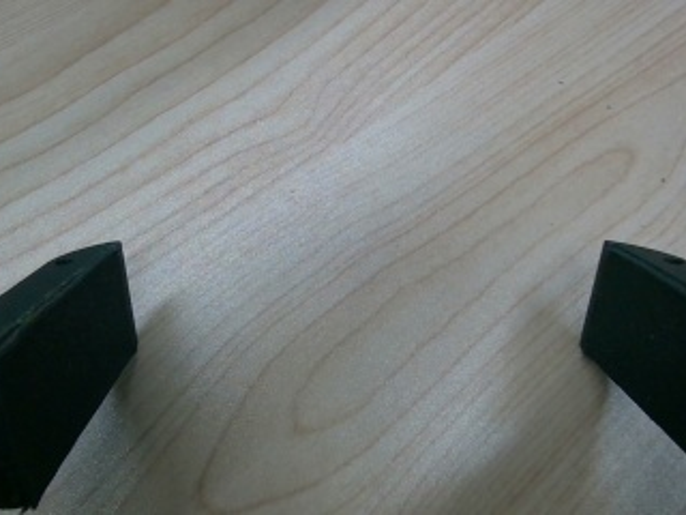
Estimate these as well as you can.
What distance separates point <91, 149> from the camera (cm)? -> Maybe 9.4 cm.
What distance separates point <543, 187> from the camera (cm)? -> Maybe 9.6 cm.
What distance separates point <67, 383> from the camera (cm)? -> Maybe 5.5 cm.
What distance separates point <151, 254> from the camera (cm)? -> Maybe 8.5 cm.
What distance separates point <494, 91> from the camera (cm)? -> Maybe 10.6 cm.
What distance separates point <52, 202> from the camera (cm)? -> Maybe 8.8 cm.
